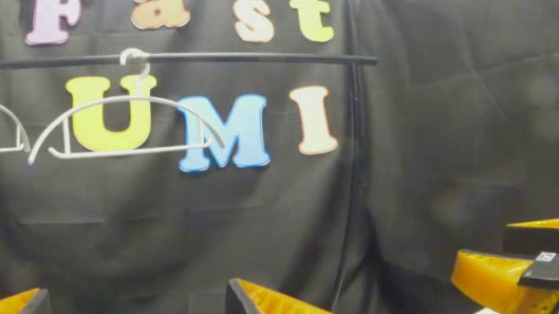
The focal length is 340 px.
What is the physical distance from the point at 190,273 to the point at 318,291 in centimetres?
49.4

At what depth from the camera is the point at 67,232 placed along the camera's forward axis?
3.062ft

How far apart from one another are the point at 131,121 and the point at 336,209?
2.736 ft

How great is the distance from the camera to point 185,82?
1149 millimetres

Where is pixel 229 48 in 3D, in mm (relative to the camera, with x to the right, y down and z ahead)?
(-171, -467, 1222)

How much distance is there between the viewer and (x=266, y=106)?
4.044 feet

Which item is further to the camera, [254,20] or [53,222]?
[254,20]

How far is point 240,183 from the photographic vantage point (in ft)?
3.818

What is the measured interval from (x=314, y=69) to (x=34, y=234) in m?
1.244

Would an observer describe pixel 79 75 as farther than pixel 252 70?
No

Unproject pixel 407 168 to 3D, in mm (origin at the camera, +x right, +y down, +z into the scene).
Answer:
(547, 67, 1351)

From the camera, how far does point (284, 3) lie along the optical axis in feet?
4.305

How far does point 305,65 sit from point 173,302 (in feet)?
3.611

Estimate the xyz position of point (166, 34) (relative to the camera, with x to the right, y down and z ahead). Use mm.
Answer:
(-403, -528, 1144)

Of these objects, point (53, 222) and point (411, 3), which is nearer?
point (53, 222)

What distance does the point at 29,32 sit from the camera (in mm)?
941

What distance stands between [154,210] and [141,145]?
25.9cm

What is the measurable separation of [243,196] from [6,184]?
82.6 centimetres

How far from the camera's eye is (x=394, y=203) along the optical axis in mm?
1322

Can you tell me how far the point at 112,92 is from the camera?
40.98 inches

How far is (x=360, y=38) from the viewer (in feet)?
4.511
